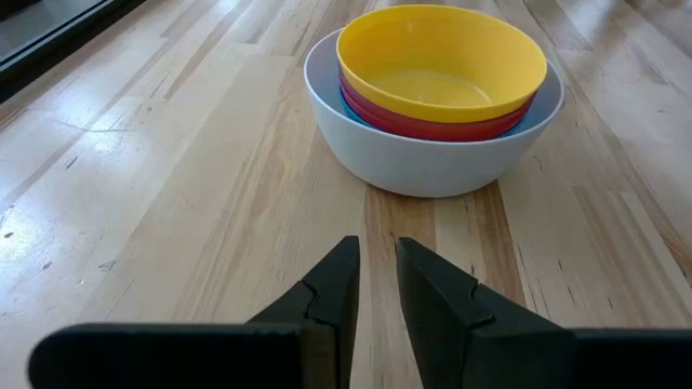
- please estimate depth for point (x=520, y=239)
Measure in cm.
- ~20.3 cm
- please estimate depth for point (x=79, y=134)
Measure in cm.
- ~27.4 cm
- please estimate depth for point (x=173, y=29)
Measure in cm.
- ~40.6 cm
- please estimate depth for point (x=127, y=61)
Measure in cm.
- ~35.5 cm
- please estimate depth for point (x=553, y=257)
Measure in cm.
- ~19.5 cm
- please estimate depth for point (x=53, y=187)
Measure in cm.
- ~23.5 cm
